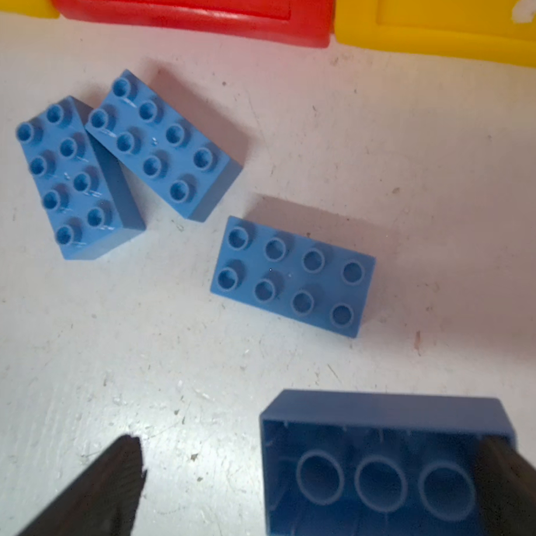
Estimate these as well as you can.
Would sliding the blue lego at (303, 279) a little leftward in the image bring it nearer to the studs-up blue brick at (89, 206)? Yes
Stitching this image onto the right end of a panorama, would the studs-up blue brick at (89, 206) sit nearer the stitch line than the far edge? Yes
